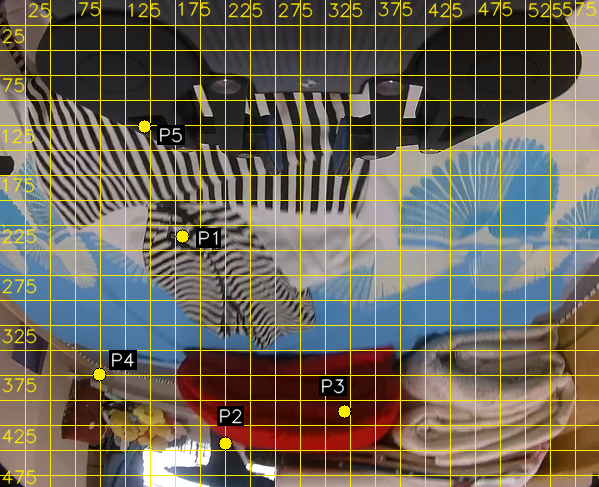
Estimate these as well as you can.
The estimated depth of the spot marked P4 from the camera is 1008 mm.
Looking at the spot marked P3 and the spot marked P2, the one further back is the spot marked P2.
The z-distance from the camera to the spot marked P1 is 324 mm.
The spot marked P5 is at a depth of 72 mm.
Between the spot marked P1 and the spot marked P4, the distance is 1329 mm.
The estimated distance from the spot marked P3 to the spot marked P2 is 436 mm.
